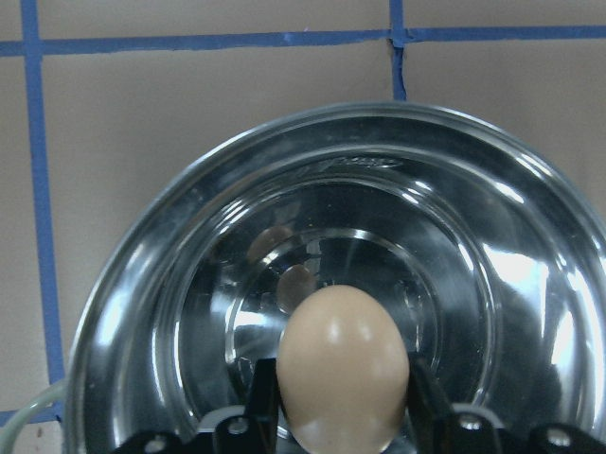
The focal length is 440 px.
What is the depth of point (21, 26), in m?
0.28
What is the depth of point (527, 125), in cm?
32.2
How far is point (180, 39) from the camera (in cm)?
29.1
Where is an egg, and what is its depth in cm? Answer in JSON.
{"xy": [342, 368], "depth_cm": 13.5}
